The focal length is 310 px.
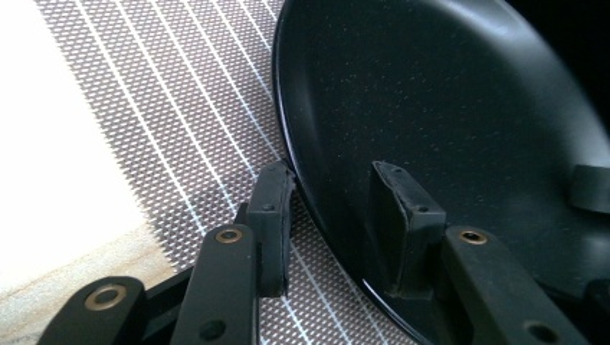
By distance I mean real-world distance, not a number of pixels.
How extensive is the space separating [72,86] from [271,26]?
86 mm

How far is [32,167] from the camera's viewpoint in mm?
91

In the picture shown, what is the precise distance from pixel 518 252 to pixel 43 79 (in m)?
0.200

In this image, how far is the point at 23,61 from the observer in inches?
3.91

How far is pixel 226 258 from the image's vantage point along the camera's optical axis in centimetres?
6.0

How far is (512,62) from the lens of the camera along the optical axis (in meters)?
0.189

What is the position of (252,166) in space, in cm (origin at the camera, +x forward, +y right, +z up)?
(12.0, -2.0, 0.3)

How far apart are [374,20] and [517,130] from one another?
0.335ft

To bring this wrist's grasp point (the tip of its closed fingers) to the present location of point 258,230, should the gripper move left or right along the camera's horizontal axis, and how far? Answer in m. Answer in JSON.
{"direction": "left", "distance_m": 0.021}

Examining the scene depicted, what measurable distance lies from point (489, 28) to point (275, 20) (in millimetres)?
136

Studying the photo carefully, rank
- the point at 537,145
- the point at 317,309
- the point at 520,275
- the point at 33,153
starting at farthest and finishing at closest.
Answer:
the point at 537,145 → the point at 317,309 → the point at 33,153 → the point at 520,275

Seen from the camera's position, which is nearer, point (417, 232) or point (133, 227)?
point (417, 232)

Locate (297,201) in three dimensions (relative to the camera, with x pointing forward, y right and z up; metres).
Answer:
(0.108, -0.003, -0.010)

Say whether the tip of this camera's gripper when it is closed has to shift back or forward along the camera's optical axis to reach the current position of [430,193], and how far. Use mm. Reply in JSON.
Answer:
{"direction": "forward", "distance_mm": 26}

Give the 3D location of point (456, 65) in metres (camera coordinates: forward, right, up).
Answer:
(0.177, 0.086, 0.061)

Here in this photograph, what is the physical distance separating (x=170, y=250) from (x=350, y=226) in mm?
58

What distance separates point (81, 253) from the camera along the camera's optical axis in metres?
0.089

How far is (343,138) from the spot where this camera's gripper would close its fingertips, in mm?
26

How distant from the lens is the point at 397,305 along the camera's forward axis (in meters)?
0.094

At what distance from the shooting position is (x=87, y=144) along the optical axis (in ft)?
0.325

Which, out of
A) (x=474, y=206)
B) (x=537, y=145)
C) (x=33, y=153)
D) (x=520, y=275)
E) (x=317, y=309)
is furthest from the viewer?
(x=537, y=145)

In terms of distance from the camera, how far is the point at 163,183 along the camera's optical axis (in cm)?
10.5

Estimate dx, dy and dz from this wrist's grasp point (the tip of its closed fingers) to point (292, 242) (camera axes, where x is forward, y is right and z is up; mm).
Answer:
(3, -14, -18)

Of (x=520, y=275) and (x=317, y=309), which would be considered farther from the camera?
(x=317, y=309)

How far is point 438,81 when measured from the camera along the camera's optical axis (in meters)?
0.169

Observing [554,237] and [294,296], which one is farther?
[554,237]

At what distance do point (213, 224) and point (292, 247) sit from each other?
3.0 cm
